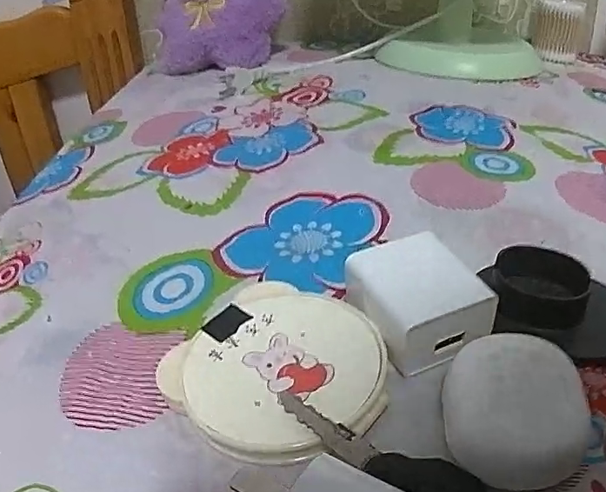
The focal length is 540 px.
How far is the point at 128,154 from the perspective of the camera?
374 mm

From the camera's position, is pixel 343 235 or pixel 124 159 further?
pixel 124 159

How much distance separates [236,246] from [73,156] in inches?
8.51

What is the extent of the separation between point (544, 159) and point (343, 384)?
22.7 cm

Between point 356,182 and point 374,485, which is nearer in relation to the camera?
point 374,485

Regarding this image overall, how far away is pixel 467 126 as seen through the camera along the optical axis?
0.364 m

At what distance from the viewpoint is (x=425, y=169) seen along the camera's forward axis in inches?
12.10

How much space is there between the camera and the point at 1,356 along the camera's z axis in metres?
0.214

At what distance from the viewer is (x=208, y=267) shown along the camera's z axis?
24.6cm

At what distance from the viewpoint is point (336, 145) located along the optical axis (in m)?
0.345

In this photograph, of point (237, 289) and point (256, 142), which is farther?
point (256, 142)

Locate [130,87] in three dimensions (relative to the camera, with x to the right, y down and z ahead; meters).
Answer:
(-0.183, -0.174, 0.534)

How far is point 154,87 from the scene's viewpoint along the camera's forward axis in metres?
0.516

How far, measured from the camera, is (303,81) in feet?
1.546

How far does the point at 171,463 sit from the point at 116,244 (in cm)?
14.5

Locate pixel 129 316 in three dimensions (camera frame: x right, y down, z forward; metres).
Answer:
(-0.076, 0.028, 0.224)

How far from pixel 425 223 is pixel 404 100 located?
18.8 cm

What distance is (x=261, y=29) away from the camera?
518 millimetres

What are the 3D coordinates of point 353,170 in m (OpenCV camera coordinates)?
(0.028, -0.044, 0.312)

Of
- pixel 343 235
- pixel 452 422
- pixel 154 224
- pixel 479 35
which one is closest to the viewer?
pixel 452 422

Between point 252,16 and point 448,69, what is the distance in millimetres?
199

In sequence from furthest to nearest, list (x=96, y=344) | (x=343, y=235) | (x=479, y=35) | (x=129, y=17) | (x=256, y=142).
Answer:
1. (x=129, y=17)
2. (x=479, y=35)
3. (x=256, y=142)
4. (x=343, y=235)
5. (x=96, y=344)

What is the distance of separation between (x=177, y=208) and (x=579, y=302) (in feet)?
0.696
